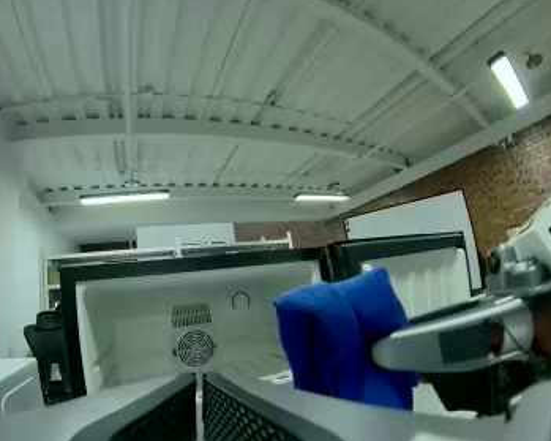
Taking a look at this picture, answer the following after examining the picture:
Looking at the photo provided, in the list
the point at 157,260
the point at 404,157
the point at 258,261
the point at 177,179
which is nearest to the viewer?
the point at 157,260

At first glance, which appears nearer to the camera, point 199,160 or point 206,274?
point 206,274

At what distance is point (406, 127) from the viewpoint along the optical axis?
3253 millimetres

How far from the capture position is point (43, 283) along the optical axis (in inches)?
82.88

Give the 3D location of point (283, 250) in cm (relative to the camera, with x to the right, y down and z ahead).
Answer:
(1.4, 4.8, 39.3)

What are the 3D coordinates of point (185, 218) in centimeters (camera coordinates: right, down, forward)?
(-151.2, -4.9, 388.3)

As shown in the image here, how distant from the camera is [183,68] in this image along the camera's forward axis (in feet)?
5.681

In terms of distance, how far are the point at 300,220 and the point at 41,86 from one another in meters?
4.510

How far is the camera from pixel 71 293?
0.718 feet

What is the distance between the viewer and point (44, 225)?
2453 mm

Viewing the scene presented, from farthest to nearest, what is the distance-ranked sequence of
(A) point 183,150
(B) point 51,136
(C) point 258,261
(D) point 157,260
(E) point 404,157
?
(E) point 404,157, (A) point 183,150, (B) point 51,136, (C) point 258,261, (D) point 157,260

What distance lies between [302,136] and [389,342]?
314.3 cm

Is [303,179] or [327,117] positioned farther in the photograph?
[303,179]

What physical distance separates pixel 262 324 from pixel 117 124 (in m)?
2.361

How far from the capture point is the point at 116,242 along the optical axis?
141.86 inches

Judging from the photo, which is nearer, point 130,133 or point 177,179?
point 130,133

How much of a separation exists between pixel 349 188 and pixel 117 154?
4149 millimetres

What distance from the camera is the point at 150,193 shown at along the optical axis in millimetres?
2822

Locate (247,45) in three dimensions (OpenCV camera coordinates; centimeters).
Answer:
(-13.8, -137.1, 170.0)

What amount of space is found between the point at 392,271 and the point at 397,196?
14.739ft

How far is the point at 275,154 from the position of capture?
3.393 meters

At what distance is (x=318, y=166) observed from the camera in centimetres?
405.1

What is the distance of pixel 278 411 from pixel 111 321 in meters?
0.464
